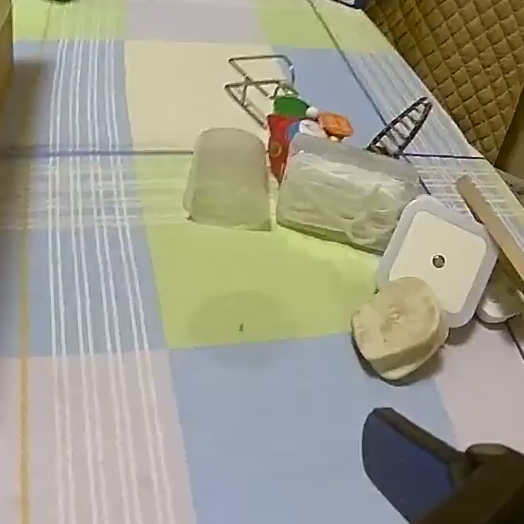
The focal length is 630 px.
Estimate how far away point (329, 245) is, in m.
0.404
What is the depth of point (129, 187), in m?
0.424
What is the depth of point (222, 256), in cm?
38.7
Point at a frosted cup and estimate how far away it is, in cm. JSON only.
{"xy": [226, 182], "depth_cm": 42.1}
